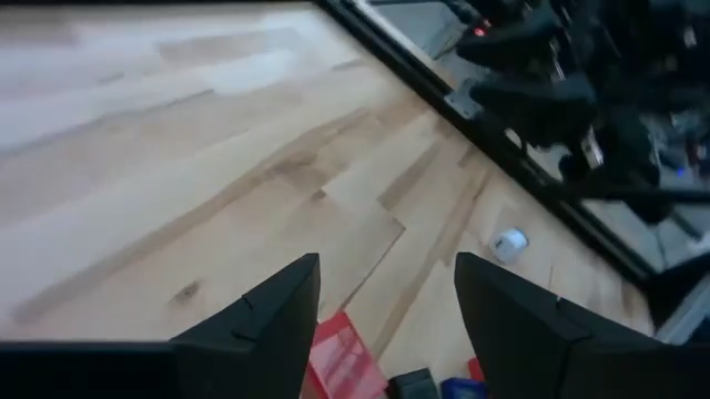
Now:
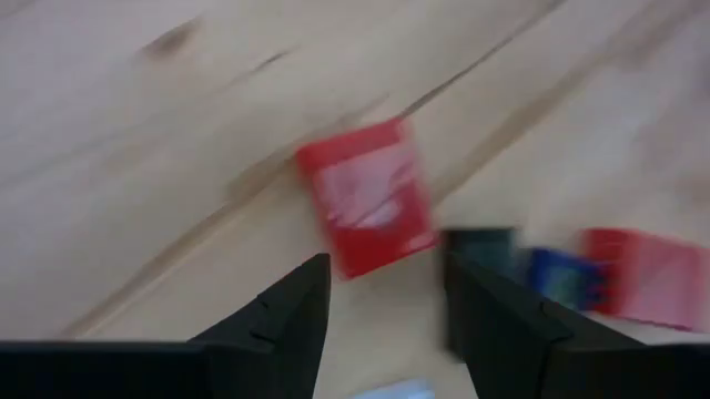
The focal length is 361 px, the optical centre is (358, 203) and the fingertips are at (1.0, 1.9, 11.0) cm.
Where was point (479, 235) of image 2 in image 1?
[410, 375]
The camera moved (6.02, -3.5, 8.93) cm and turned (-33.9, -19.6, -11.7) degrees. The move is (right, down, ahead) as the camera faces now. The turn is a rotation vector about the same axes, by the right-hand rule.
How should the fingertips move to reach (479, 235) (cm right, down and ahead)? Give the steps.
In image 1: (410, 375)
Lens distortion: small
With the camera's turn undone = (410, 375) rotated by (33.9, 19.6, 11.7) degrees = (522, 174)
Shift in y = 174 − 235 = -61 px
Pixels from centre = 174 − 203 = -29 px
Depth = (focal length × move down − pixels from centre × move ahead) / shift = (361 × (-3.5) − (-29) × 8.93) / (-61) = (-1263.5 − (-258.97)) / (-61) = -1004.53 / (-61) = 16.5 cm
Right of the camera = (x − centre x) × depth / focal length = (479 − 358) × 16.5 / 361 = 5.5 cm
Down from the camera = (y − centre y) × depth / focal length = (235 − 203) × 16.5 / 361 = 1.5 cm
Offset = (right, down, depth) − fingertips = (5.5, 1.5, 16.5) − (1.0, 1.9, 11.0) = (4.5, -0.4, 5.5) cm
Would closing now pinch that exact spot? no
